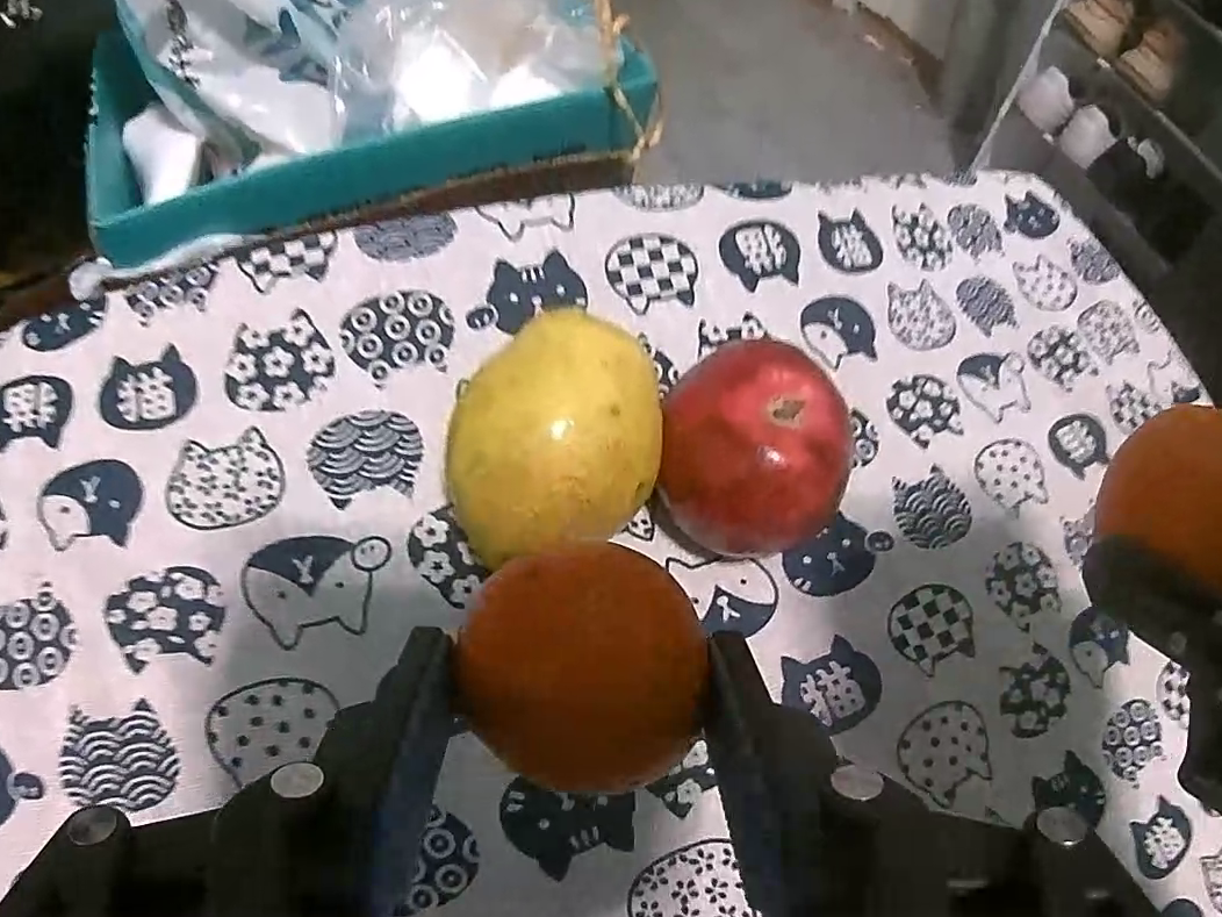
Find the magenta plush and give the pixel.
Magenta plush not visible.
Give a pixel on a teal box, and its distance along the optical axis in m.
x=368, y=165, 0.358 m
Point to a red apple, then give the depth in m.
x=759, y=445, 0.206 m
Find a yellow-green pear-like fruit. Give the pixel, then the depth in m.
x=551, y=441, 0.197 m
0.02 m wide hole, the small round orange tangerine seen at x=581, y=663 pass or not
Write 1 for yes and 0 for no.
0
